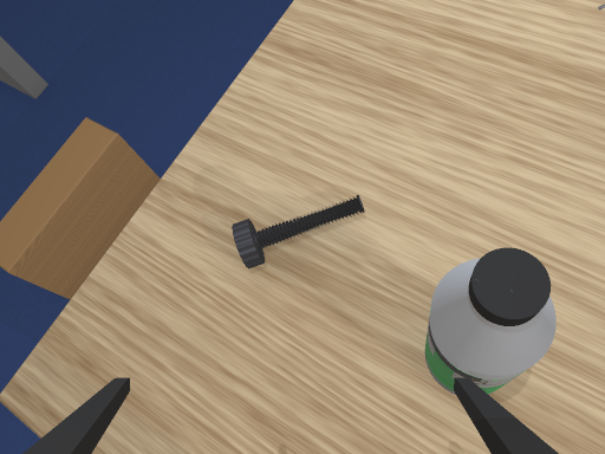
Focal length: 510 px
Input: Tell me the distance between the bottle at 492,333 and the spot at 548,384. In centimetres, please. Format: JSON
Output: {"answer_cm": 16.2}
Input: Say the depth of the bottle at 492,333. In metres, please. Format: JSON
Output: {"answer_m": 0.224}
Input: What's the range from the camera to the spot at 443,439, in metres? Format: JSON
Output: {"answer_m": 0.348}
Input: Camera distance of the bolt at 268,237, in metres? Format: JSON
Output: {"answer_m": 0.406}
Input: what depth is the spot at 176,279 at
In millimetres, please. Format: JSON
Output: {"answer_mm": 434}
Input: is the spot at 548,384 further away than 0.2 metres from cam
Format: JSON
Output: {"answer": true}
